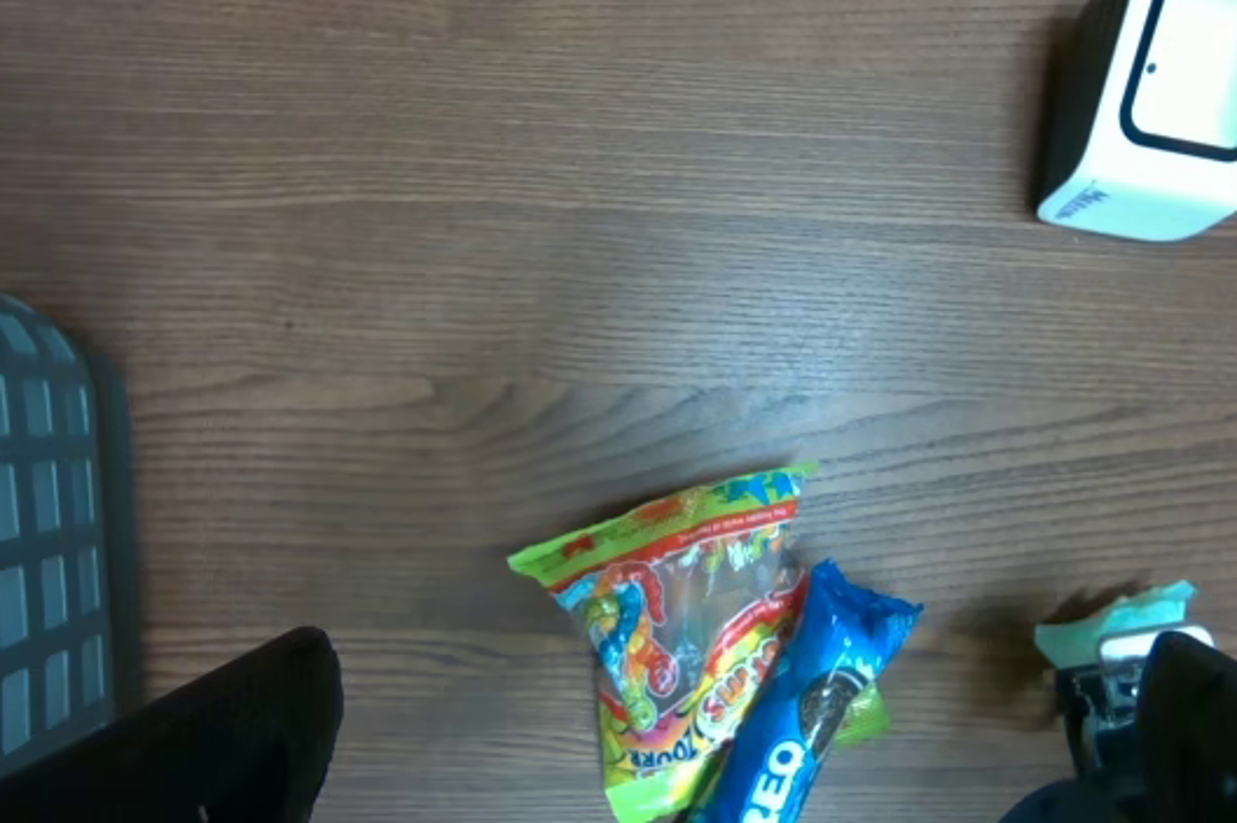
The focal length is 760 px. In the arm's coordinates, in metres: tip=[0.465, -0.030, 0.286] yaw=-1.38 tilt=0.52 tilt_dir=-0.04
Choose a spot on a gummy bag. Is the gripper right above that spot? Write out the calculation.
Gummy bag: pixel (674, 578)
Spot straight below the gripper: (656, 504)
Offset right in the picture ≈ 0.007 m
Offset up in the picture ≈ -0.031 m
Picture right, in the arm's axes = (cos(yaw), sin(yaw)) = (cos(-1.38), sin(-1.38)) = (0.190, -0.982)
Picture up, in the arm's axes = (-sin(yaw), cos(yaw)) = (0.982, 0.190)
Move = offset right × picture right + offset up × picture up = 0.007 × (0.190, -0.982) + (-0.031) × (0.982, 0.190) = (-0.029, -0.013) m
New position = tip + move = (0.465, -0.030) + (-0.029, -0.013) = (0.436, -0.043) m
Length of the move = √((-0.029)² + (-0.013)²) = 0.032 m
Lined up (within 0.02 m)? 0.032 ≥ 0.02, so no
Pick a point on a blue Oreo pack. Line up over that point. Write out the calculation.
Blue Oreo pack: pixel (857, 623)
Spot straight below the gripper: (656, 504)
Offset right in the picture ≈ 0.090 m
Offset up in the picture ≈ -0.053 m
Picture right, in the arm's axes = (cos(yaw), sin(yaw)) = (cos(-1.38), sin(-1.38)) = (0.190, -0.982)
Picture up, in the arm's axes = (-sin(yaw), cos(yaw)) = (0.982, 0.190)
Move = offset right × picture right + offset up × picture up = 0.090 × (0.190, -0.982) + (-0.053) × (0.982, 0.190) = (-0.035, -0.098) m
New position = tip + move = (0.465, -0.030) + (-0.035, -0.098) = (0.430, -0.128) m
Length of the move = √((-0.035)² + (-0.098)²) = 0.104 m
Lined up before the move (within 0.02 m)? 0.104 ≥ 0.02, so no
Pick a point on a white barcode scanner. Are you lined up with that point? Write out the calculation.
White barcode scanner: pixel (1189, 47)
Spot straight below the gripper: (656, 504)
Offset right in the picture ≈ 0.235 m
Offset up in the picture ≈ 0.207 m
Picture right, in the arm's axes = (cos(yaw), sin(yaw)) = (cos(-1.38), sin(-1.38)) = (0.190, -0.982)
Picture up, in the arm's axes = (-sin(yaw), cos(yaw)) = (0.982, 0.190)
Move = offset right × picture right + offset up × picture up = 0.235 × (0.190, -0.982) + 0.207 × (0.982, 0.190) = (0.248, -0.191) m
New position = tip + move = (0.465, -0.030) + (0.248, -0.191) = (0.713, -0.221) m
Length of the move = √(0.248² + (-0.191)²) = 0.313 m
Lined up (within 0.02 m)? 0.313 ≥ 0.02, so no
